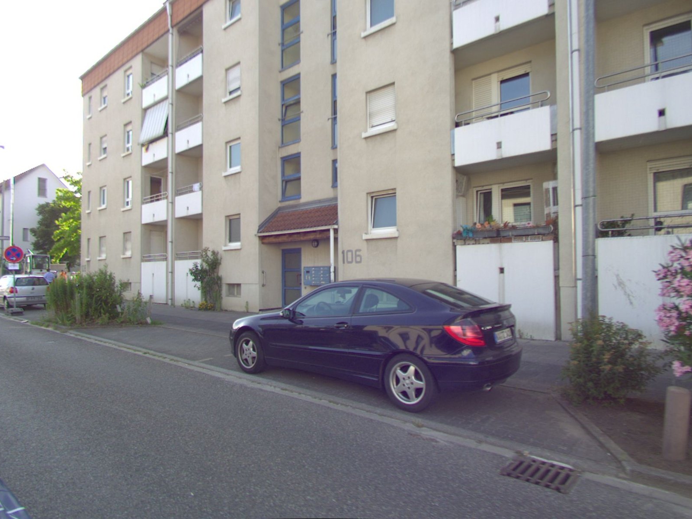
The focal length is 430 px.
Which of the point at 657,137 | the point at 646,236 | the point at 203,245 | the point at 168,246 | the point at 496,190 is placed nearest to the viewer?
the point at 657,137

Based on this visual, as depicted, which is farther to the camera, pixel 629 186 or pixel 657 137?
pixel 629 186

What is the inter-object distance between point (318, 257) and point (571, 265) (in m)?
7.75

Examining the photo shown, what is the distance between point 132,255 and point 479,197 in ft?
55.6

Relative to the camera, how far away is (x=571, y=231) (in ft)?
28.7

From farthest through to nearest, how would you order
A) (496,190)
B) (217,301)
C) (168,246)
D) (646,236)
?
(168,246)
(217,301)
(496,190)
(646,236)

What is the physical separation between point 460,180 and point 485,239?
1874 millimetres

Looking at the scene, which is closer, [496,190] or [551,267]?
[551,267]

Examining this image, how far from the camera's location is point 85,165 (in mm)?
25157

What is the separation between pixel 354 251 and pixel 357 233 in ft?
1.63

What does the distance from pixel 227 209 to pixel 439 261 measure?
8828 millimetres

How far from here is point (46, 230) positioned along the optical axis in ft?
149

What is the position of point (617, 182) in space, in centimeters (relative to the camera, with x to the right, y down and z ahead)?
(567, -156, 935)

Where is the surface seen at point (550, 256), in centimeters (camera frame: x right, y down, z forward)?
(412, -7, 897)

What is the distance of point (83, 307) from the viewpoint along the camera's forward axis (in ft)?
37.7

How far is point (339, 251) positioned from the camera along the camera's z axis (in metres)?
13.8

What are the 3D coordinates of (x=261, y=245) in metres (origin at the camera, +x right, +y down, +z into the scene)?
(-2.95, -0.47, 14.87)

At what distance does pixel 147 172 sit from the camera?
2080 centimetres

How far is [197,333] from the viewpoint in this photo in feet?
36.3

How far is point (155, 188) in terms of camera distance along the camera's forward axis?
934 inches

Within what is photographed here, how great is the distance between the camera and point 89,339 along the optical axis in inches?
399

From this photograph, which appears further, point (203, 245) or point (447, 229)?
point (203, 245)

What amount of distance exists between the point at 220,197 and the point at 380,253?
7672mm
